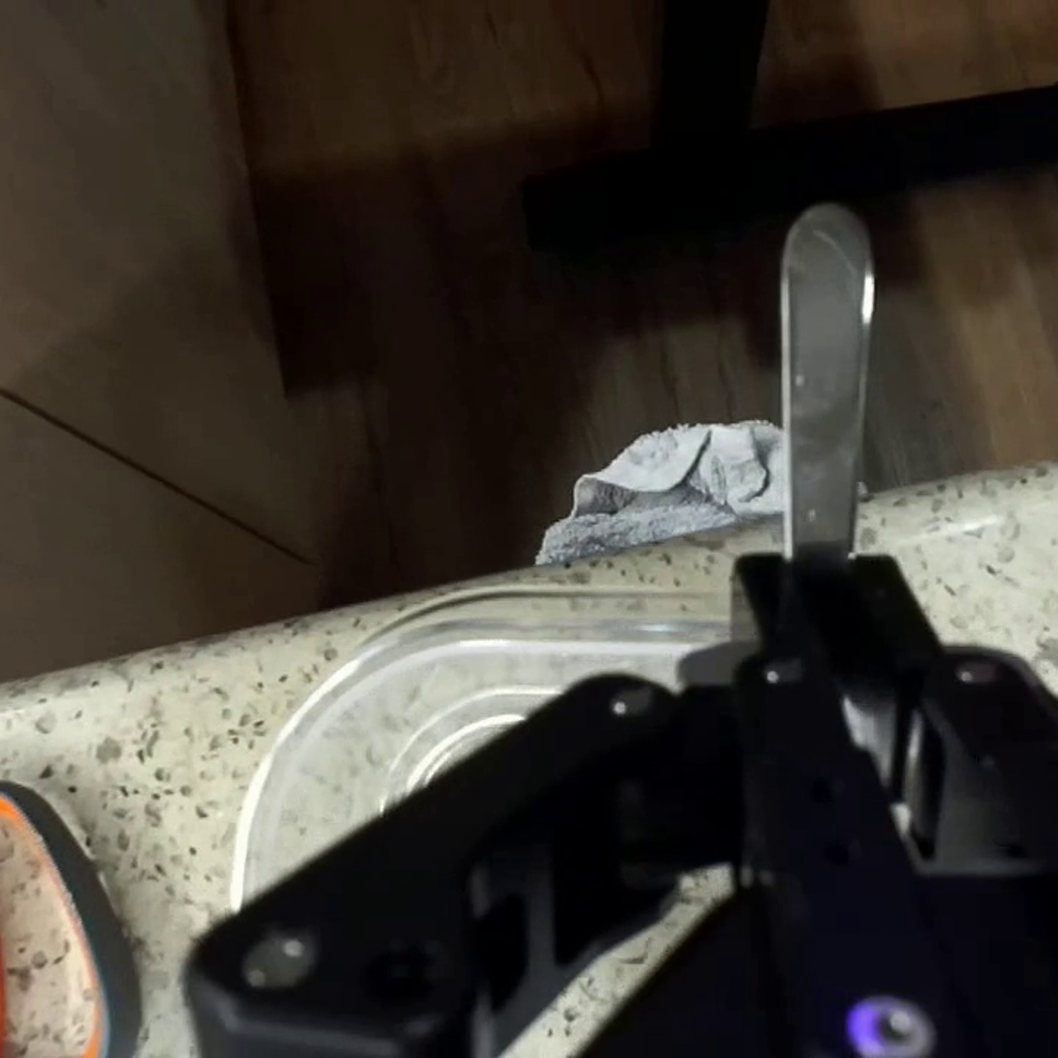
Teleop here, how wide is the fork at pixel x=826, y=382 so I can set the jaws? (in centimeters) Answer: 1.2cm
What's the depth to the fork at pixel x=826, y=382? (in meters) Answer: 0.152m
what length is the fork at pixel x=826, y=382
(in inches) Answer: 2.0in
